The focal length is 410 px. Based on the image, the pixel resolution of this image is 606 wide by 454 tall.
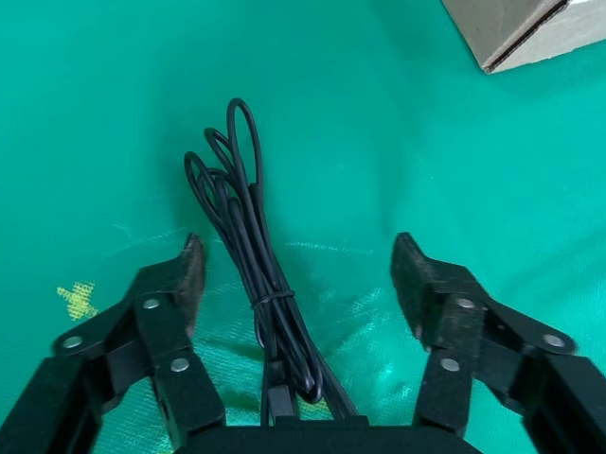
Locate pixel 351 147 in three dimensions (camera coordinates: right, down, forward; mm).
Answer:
(22, -37, 196)

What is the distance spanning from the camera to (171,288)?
116 millimetres

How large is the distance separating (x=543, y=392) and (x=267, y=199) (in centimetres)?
11.9

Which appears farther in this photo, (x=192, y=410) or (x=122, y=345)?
(x=122, y=345)

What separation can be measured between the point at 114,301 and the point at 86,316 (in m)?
0.012

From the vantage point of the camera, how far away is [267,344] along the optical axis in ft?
0.516

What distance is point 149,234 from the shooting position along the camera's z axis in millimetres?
166

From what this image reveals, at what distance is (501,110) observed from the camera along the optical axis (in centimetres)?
22.3

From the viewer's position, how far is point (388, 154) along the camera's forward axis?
20.0 centimetres

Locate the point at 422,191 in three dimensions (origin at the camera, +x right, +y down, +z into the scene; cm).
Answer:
(5.6, -1.7, 19.9)

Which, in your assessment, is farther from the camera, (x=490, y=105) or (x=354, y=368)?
(x=490, y=105)

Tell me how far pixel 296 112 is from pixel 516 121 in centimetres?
11.8

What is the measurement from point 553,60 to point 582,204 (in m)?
0.084

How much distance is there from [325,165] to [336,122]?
0.077ft

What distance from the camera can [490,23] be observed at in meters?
0.209

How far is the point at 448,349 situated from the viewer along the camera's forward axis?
0.312ft

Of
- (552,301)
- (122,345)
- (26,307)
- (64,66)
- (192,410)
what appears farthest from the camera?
(552,301)

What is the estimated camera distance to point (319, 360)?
0.158 meters

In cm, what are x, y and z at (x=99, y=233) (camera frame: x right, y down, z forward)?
(-8.2, 0.2, 16.1)

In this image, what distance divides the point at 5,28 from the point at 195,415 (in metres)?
0.189

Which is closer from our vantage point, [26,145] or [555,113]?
[26,145]

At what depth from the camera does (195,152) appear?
0.580 feet

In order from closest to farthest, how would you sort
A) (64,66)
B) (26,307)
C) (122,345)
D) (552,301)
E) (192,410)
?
(192,410) → (122,345) → (26,307) → (64,66) → (552,301)
